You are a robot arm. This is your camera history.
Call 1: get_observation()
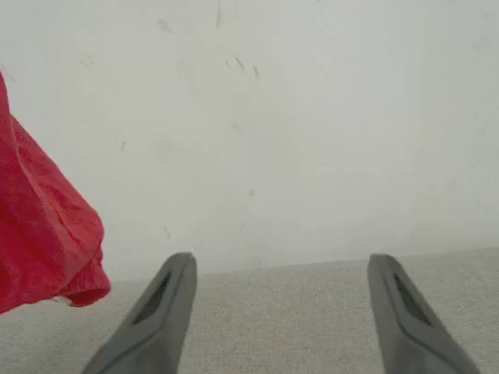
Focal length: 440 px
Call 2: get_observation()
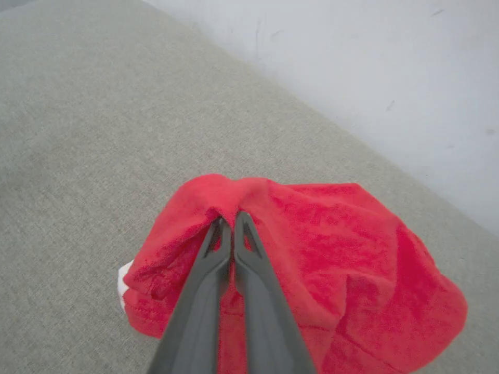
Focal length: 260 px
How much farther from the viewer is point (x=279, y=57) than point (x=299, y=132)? 16.0cm.
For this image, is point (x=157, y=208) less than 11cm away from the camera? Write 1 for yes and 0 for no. 0
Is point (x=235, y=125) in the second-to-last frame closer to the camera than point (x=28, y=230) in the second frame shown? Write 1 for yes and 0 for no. 0
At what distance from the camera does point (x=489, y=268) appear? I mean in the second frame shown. 27.0cm.
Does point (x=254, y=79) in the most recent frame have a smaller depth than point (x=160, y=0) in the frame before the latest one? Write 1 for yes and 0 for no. 1
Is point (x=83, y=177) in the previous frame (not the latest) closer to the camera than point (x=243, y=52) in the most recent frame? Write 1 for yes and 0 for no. 0
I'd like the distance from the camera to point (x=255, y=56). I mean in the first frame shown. 52.2cm.
